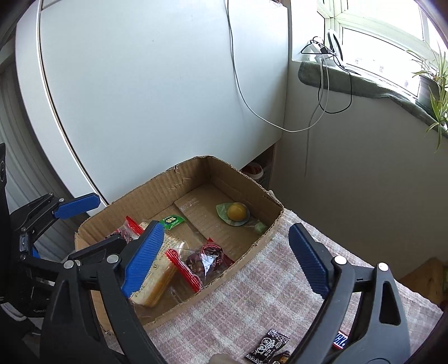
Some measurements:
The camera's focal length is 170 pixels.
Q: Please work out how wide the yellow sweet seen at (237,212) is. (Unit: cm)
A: For the yellow sweet seen at (237,212), the width is 2.9 centimeters.
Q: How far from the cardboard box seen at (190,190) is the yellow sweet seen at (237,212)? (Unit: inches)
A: The distance separating the yellow sweet seen at (237,212) and the cardboard box seen at (190,190) is roughly 4.0 inches.
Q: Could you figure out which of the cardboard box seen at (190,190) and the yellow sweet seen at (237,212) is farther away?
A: Between the cardboard box seen at (190,190) and the yellow sweet seen at (237,212), the object deeper in the scene is the cardboard box.
